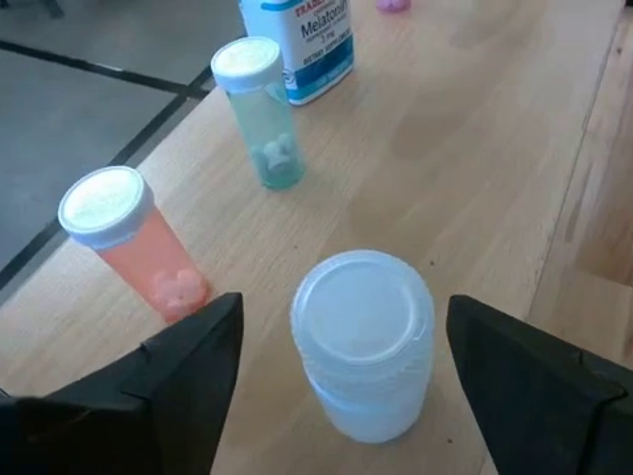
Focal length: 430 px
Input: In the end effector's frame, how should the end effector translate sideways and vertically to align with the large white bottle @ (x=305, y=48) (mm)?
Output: left 16 mm / up 73 mm
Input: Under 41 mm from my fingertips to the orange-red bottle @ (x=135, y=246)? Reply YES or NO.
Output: NO
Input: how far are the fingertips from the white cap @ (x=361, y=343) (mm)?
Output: 21 mm
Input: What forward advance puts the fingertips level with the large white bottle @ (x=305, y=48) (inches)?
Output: 5.2 in
